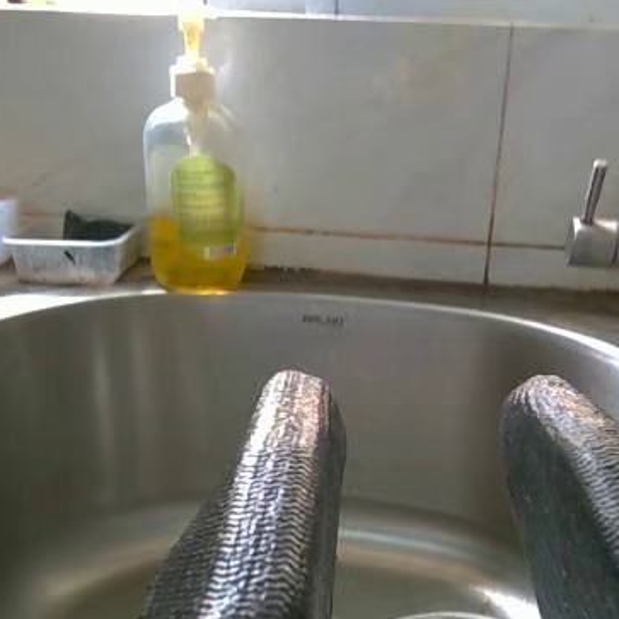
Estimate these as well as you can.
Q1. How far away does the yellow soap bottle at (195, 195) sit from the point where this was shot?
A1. About 47.7 centimetres.

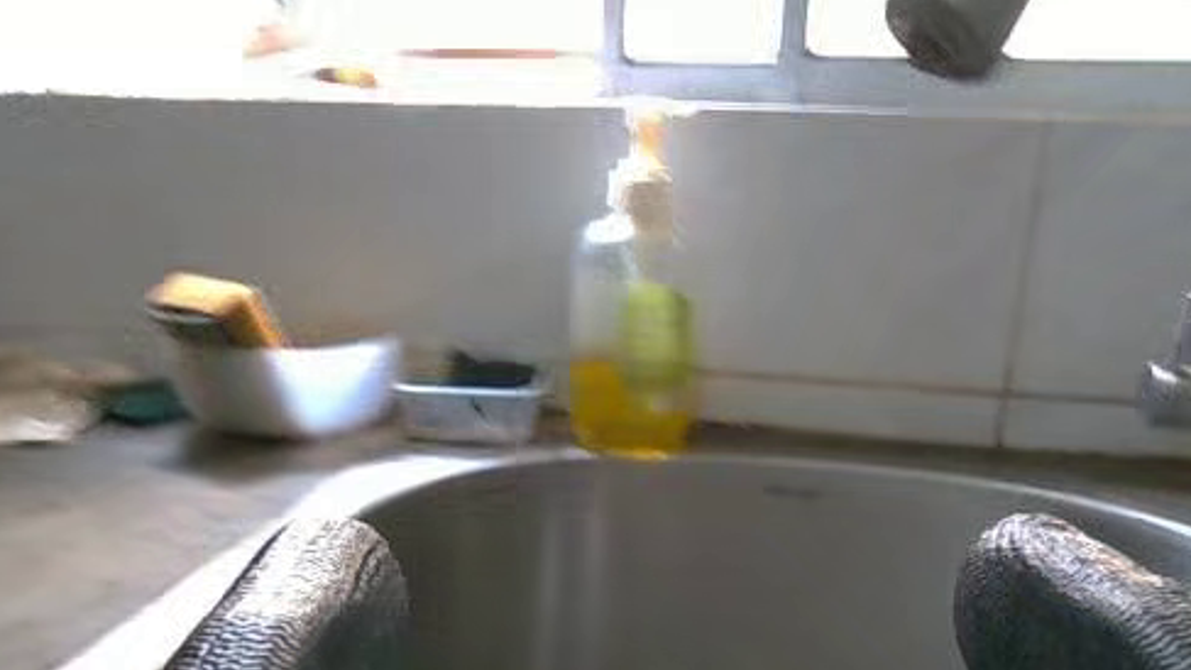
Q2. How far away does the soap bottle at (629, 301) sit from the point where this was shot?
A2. About 54.4 centimetres.

